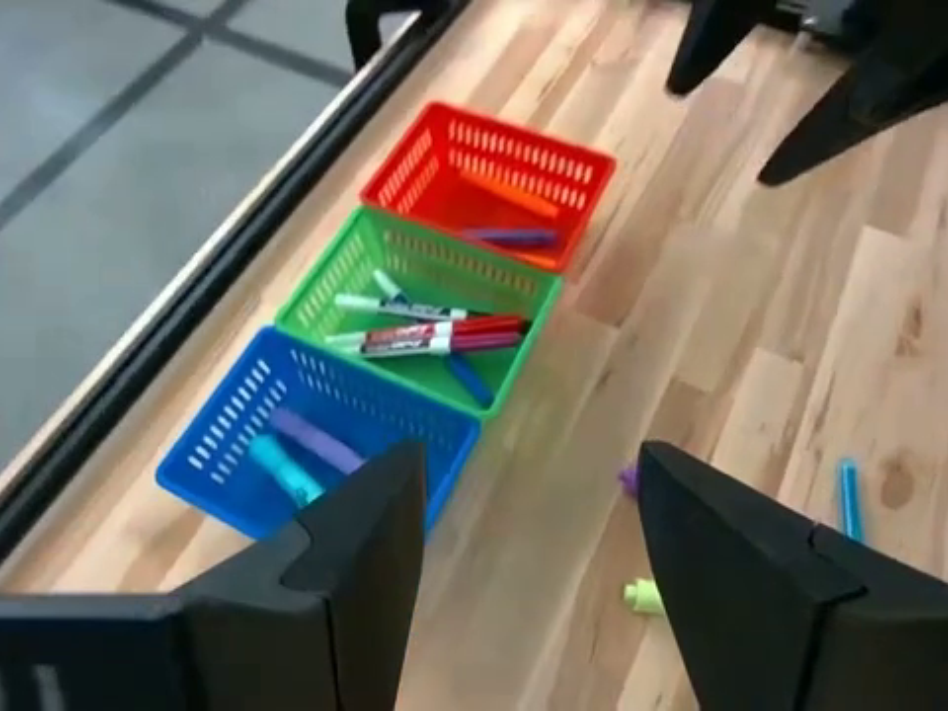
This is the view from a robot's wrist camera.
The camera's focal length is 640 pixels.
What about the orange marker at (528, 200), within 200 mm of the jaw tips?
no
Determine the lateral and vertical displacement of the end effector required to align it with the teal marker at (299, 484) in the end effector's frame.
125 mm left, 148 mm down
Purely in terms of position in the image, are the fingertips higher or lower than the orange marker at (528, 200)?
lower
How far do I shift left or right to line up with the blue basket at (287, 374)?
142 mm left
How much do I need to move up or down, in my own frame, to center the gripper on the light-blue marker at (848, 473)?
148 mm down
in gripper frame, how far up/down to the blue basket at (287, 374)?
97 mm down
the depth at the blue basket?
422 mm
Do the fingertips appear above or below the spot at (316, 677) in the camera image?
above
